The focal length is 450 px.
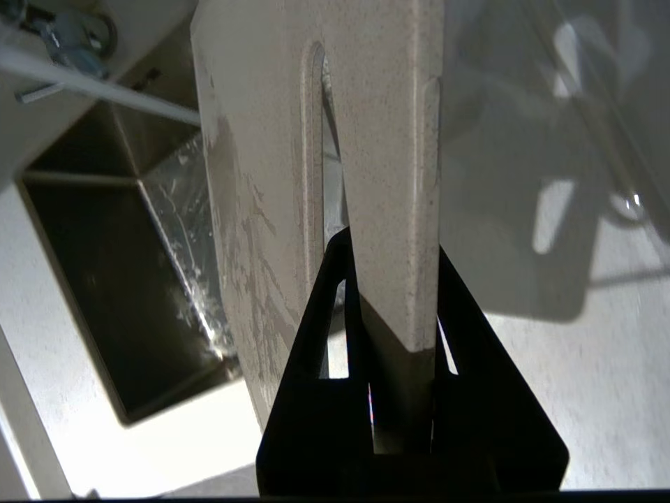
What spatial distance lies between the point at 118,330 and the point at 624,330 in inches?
26.58

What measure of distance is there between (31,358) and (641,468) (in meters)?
0.80

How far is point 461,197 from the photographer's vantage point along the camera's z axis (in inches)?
16.93

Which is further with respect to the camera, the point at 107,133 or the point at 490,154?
the point at 107,133

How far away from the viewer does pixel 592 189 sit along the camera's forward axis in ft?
1.25

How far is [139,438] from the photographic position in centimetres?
62.8

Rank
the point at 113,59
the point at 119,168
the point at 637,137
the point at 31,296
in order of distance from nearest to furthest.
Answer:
the point at 637,137
the point at 113,59
the point at 31,296
the point at 119,168

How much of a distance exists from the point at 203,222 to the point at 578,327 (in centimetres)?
61.8

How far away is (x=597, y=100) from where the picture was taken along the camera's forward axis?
0.37m

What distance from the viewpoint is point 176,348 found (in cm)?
77.2

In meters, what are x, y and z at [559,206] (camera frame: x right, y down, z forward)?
(0.198, -0.040, 0.395)

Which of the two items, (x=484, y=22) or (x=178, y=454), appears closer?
(x=484, y=22)

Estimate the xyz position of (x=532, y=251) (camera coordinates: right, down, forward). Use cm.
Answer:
(18.1, 0.0, 40.8)

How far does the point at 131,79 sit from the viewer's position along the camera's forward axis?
575mm

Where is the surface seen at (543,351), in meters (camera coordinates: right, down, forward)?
(0.193, 0.092, 0.414)

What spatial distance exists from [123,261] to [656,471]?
30.12 inches

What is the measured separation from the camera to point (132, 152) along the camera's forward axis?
0.77 metres

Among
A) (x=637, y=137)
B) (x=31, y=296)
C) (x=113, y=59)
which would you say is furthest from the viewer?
(x=31, y=296)

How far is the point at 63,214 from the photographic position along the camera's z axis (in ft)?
2.34

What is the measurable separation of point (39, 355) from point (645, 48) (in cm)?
83.2

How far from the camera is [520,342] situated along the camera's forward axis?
421 mm

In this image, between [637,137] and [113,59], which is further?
[113,59]

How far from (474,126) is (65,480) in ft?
2.48
